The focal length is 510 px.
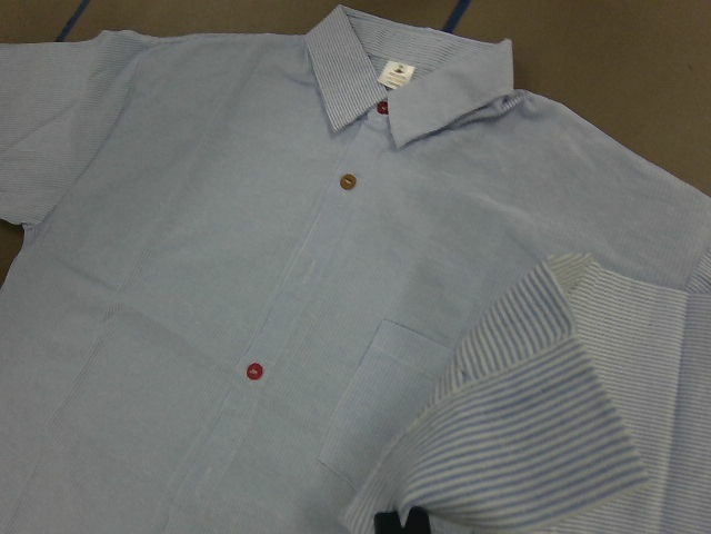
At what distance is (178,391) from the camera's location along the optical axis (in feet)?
1.35

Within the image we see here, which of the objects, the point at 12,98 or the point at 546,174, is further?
the point at 12,98

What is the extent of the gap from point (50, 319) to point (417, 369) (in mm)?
335

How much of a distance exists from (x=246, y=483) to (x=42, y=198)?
34.5cm

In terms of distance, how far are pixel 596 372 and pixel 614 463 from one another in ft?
0.10

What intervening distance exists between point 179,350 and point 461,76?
321 mm

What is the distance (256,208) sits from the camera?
43.8 centimetres

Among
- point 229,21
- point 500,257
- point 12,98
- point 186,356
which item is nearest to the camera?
point 500,257

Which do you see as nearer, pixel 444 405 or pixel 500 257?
pixel 444 405

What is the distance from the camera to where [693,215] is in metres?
0.35

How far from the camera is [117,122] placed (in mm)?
507

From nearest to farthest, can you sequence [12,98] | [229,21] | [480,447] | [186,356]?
[480,447] < [186,356] < [229,21] < [12,98]

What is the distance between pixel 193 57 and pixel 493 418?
46.1 cm

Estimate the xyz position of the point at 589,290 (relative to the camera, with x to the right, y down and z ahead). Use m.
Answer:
(0.149, 0.016, 0.329)

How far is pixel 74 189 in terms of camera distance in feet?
1.63

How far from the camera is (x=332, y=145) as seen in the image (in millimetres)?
437

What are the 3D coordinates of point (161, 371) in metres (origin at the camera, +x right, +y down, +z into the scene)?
(-0.159, 0.086, 0.419)

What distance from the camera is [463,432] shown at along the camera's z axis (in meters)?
0.18

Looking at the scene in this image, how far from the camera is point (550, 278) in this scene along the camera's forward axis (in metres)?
0.22

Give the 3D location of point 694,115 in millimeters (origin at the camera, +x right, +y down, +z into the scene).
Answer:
(244, -108, 369)

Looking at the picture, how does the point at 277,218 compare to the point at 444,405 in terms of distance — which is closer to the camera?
the point at 444,405

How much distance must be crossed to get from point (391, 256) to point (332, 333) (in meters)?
0.07

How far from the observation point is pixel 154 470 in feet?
1.31
